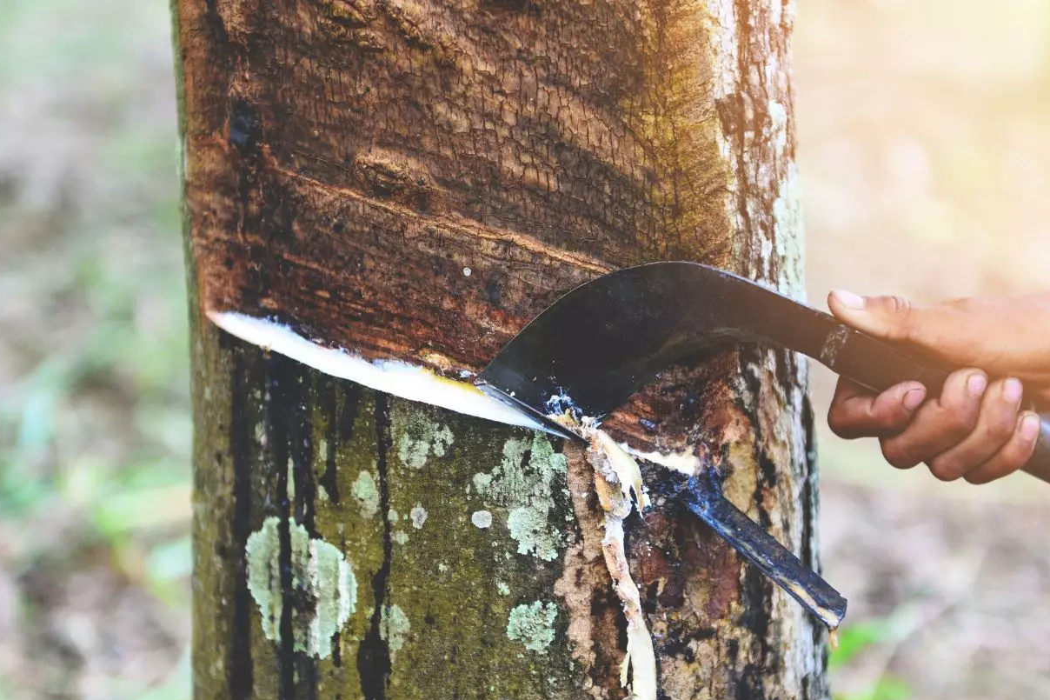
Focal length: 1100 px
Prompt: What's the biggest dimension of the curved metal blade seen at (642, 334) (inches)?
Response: 5.1

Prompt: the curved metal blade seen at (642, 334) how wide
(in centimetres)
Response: 4.1

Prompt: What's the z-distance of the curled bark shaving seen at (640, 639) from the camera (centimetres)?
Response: 41.1

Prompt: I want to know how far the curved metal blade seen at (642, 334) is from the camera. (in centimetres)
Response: 40.9

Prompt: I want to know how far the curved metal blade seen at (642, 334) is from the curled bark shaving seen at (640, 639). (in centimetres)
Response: 11.4

